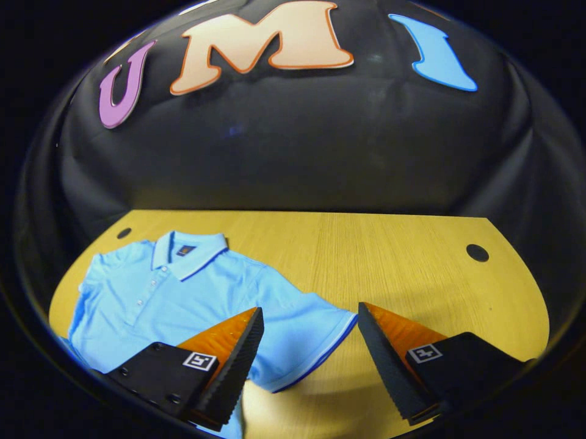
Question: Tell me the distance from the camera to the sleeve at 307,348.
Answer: About 6.7 in.

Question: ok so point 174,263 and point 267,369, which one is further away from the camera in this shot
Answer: Point 174,263 is further.

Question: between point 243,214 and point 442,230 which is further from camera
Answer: My answer is point 243,214.

